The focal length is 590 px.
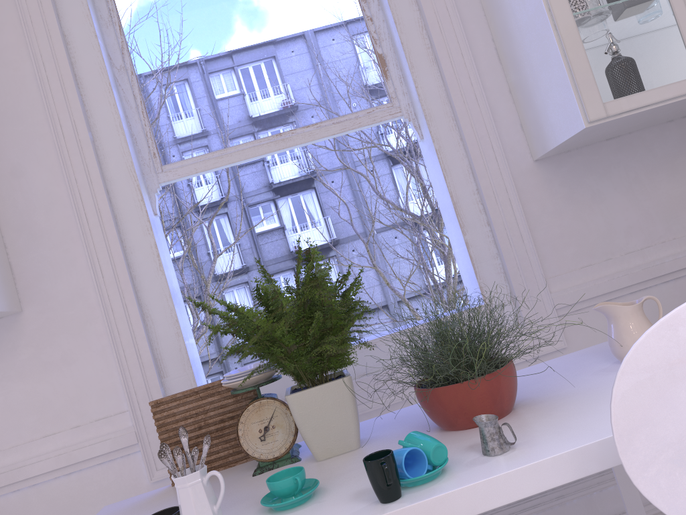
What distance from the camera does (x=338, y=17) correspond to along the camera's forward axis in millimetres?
2245

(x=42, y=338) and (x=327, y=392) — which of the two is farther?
(x=42, y=338)

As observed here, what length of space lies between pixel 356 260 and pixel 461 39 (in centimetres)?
339

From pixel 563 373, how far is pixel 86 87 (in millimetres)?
1776

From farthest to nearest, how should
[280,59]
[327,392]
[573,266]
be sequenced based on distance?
[280,59] → [573,266] → [327,392]

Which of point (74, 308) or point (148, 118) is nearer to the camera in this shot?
point (74, 308)

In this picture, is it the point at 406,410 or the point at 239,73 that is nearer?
the point at 406,410

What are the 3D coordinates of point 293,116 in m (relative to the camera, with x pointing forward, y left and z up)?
(2.20, 0.18, 0.52)

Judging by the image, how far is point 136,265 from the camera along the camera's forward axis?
200cm

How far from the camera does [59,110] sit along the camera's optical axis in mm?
1989

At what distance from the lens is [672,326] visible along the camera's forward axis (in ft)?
2.73

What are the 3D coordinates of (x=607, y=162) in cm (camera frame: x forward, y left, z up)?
(211, -94, 34)

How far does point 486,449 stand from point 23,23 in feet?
6.48

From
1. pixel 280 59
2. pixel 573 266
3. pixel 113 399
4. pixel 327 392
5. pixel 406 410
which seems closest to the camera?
pixel 327 392

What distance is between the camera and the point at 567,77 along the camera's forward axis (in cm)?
173

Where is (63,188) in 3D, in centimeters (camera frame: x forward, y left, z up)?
(197, 93, 23)

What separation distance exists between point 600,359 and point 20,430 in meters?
1.76

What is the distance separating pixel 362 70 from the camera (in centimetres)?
224

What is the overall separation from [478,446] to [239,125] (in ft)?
4.86

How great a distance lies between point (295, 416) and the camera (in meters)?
1.39

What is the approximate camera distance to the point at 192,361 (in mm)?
2021

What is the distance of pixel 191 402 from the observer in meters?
1.65

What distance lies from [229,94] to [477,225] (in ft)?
3.36
